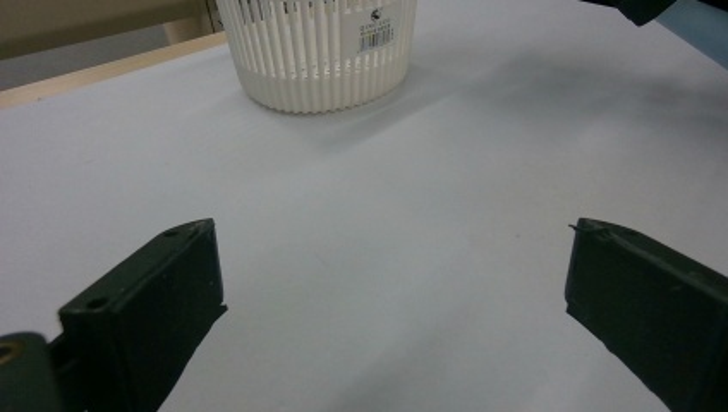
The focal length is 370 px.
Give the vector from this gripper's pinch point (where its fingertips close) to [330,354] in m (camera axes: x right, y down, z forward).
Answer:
(-0.024, 0.055, 0.043)

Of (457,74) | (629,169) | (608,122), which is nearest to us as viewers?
(629,169)

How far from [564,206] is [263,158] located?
195 mm

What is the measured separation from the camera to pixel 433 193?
0.232 meters

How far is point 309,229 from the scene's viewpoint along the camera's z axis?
20.8 cm

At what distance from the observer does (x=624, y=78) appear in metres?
0.348

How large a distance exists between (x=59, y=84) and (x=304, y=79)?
28.2cm

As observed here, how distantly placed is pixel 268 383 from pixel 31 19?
1611 mm

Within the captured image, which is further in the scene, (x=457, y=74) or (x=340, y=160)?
(x=457, y=74)

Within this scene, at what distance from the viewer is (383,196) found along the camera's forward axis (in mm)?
229

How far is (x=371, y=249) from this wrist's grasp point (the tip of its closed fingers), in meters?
0.086

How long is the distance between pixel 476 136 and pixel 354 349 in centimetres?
18.7

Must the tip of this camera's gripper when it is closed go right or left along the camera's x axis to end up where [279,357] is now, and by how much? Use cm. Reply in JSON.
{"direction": "left", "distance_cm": 4.5}

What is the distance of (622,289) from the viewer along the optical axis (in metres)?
0.078

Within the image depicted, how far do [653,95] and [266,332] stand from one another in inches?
14.53

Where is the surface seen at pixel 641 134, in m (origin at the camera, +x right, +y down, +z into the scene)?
(0.210, -0.055, 0.281)

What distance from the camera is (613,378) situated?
150 millimetres

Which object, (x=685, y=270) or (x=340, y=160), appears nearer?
(x=685, y=270)

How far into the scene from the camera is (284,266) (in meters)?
0.189

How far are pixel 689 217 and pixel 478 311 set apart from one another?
0.499 feet

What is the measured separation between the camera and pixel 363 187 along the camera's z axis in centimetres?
23.5

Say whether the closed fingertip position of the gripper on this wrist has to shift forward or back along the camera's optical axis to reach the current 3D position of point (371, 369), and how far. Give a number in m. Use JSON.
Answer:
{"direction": "forward", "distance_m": 0.038}

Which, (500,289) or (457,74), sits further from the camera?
(457,74)

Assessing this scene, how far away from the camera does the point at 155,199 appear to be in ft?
0.734

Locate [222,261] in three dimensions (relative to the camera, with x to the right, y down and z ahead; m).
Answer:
(-0.073, 0.028, 0.191)

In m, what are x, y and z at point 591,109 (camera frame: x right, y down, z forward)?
(0.189, -0.081, 0.309)

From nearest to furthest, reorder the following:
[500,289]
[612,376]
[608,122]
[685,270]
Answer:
[685,270] < [612,376] < [500,289] < [608,122]
